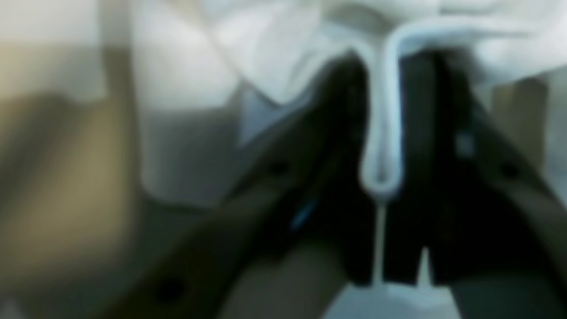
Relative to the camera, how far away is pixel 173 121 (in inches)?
4.70

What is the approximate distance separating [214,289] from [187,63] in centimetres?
5.9

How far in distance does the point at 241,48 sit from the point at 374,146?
36 mm

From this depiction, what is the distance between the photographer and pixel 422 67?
0.341 feet

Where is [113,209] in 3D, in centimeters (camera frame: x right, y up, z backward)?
(-3.5, -1.0, -13.2)

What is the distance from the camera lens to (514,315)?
7.4cm

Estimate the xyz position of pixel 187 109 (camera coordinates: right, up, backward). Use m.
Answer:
(-0.019, 0.010, -0.118)

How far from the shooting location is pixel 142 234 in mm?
133

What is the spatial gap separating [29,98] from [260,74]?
44 millimetres

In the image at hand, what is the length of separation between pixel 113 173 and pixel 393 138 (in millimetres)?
64

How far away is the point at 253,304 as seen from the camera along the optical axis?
0.073 metres

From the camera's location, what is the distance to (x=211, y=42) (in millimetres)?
114

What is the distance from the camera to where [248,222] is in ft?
0.256

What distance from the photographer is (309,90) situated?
0.115 metres

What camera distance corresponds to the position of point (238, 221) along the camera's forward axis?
0.256 feet

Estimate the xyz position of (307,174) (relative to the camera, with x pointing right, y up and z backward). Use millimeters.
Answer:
(4, -2, -86)

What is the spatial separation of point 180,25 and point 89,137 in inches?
1.24

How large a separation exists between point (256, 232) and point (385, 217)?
1.27 inches
